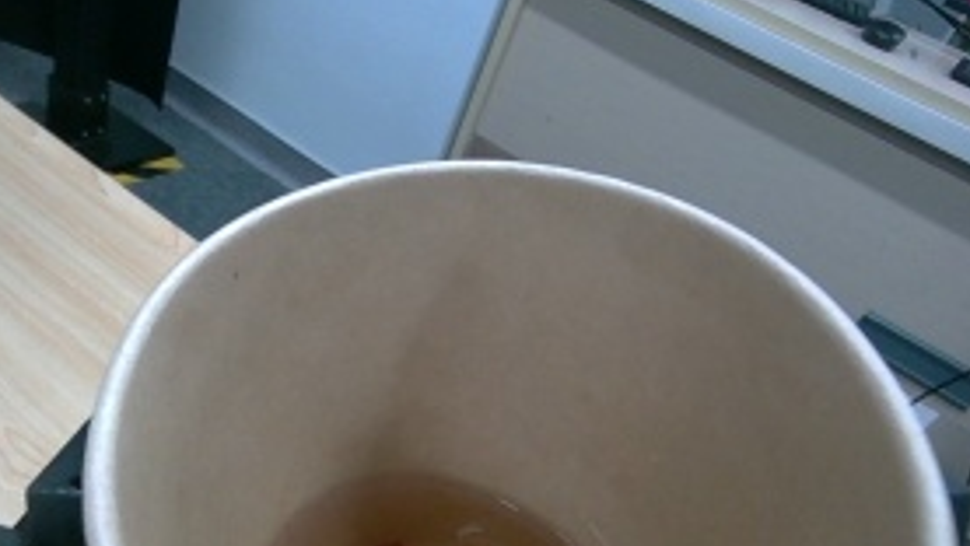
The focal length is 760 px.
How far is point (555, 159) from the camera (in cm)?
146.3
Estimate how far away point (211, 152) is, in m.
1.797
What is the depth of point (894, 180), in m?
1.148
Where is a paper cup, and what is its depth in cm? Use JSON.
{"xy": [527, 456], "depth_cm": 13.5}
